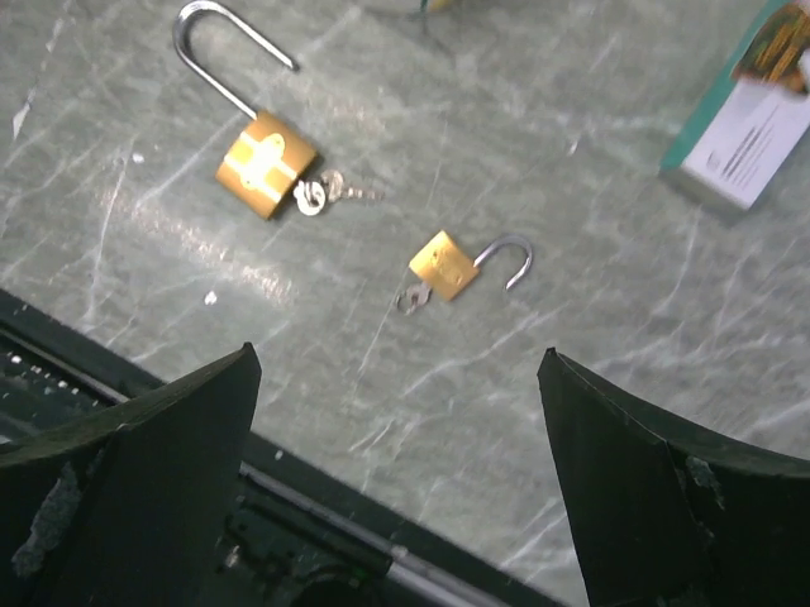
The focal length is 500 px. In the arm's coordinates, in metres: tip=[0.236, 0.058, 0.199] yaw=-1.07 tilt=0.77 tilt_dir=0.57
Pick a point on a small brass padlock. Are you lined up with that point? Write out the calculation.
Small brass padlock: pixel (447, 264)
Going straight down, the gripper lands at: (427, 297)
Offset right in the picture ≈ 0.013 m
Offset up in the picture ≈ 0.021 m
Picture right, in the arm's axes = (cos(yaw), sin(yaw)) = (cos(-1.07), sin(-1.07)) = (0.480, -0.877)
Picture up, in the arm's axes = (-sin(yaw), cos(yaw)) = (0.877, 0.480)
Move = offset right × picture right + offset up × picture up = 0.013 × (0.480, -0.877) + 0.021 × (0.877, 0.480) = (0.025, -0.001) m
Goal = tip + move = (0.236, 0.058) + (0.025, -0.001) = (0.261, 0.057) m
Length of the move = √(0.025² + (-0.001)²) = 0.025 m
Lined up (within 0.02 m)? 0.025 ≥ 0.02, so no
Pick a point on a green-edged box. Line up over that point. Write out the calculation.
Green-edged box: pixel (747, 122)
Going straight down, the gripper lands at: (427, 297)
Offset right in the picture ≈ 0.179 m
Offset up in the picture ≈ 0.103 m
Picture right, in the arm's axes = (cos(yaw), sin(yaw)) = (cos(-1.07), sin(-1.07)) = (0.480, -0.877)
Picture up, in the arm's axes = (-sin(yaw), cos(yaw)) = (0.877, 0.480)
Move = offset right × picture right + offset up × picture up = 0.179 × (0.480, -0.877) + 0.103 × (0.877, 0.480) = (0.176, -0.108) m
Goal = tip + move = (0.236, 0.058) + (0.176, -0.108) = (0.412, -0.050) m
Length of the move = √(0.176² + (-0.108)²) = 0.206 m
Already lined up (within 0.02 m)? 0.206 ≥ 0.02, so no
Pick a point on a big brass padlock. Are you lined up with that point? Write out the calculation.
Big brass padlock: pixel (266, 162)
Going straight down, the gripper lands at: (427, 297)
Offset right in the picture ≈ -0.101 m
Offset up in the picture ≈ 0.087 m
Picture right, in the arm's axes = (cos(yaw), sin(yaw)) = (cos(-1.07), sin(-1.07)) = (0.480, -0.877)
Picture up, in the arm's axes = (-sin(yaw), cos(yaw)) = (0.877, 0.480)
Move = offset right × picture right + offset up × picture up = -0.101 × (0.480, -0.877) + 0.087 × (0.877, 0.480) = (0.028, 0.130) m
Goal = tip + move = (0.236, 0.058) + (0.028, 0.130) = (0.264, 0.188) m
Length of the move = √(0.028² + 0.130²) = 0.133 m
Lined up (within 0.02 m)? 0.133 ≥ 0.02, so no
